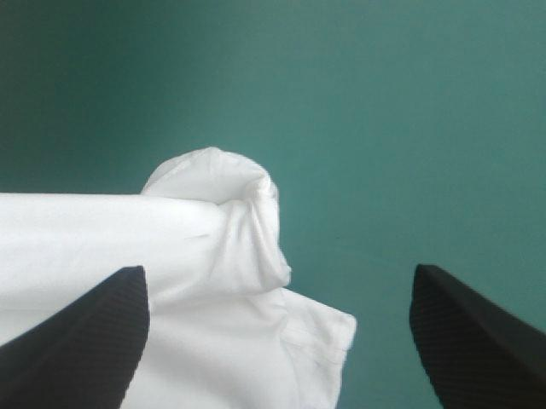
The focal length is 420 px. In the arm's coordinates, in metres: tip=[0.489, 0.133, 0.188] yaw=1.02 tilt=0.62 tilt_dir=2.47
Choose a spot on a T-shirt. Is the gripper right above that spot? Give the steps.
T-shirt: at (214, 231)
Spot straight below the gripper: (257, 294)
Gap right in the image ≈ -0.023 m
Gap up in the image ≈ 0.029 m
Image right, in the arm's axes = (cos(yaw), sin(yaw)) = (cos(1.02), sin(1.02)) = (0.523, 0.852)
Image up, in the arm's axes = (-sin(yaw), cos(yaw)) = (-0.852, 0.523)
Move = gap right × image right + gap up × image up = -0.023 × (0.523, 0.852) + 0.029 × (-0.852, 0.523) = (-0.037, -0.004) m
New position = tip + move = (0.489, 0.133) + (-0.037, -0.004) = (0.452, 0.129) m
Distance to move = √((-0.037)² + (-0.004)²) = 0.037 m
Lined up (within 0.02 m)? 0.037 ≥ 0.02, so no
